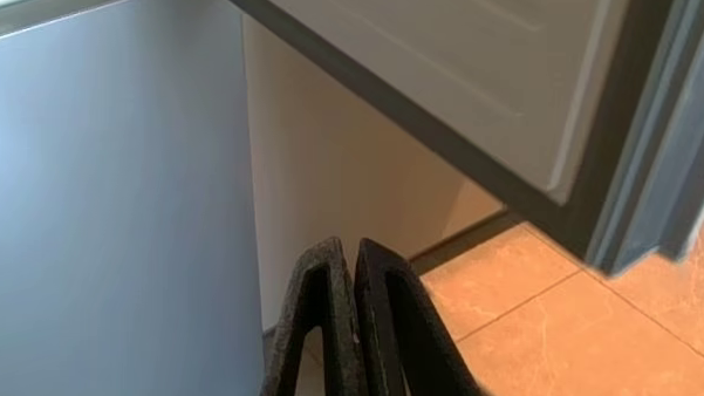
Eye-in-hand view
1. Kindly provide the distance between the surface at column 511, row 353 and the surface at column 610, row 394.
approx. 18.5 cm
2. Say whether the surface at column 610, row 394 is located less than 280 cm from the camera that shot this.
yes
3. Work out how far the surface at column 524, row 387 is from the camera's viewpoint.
approx. 137.1 cm
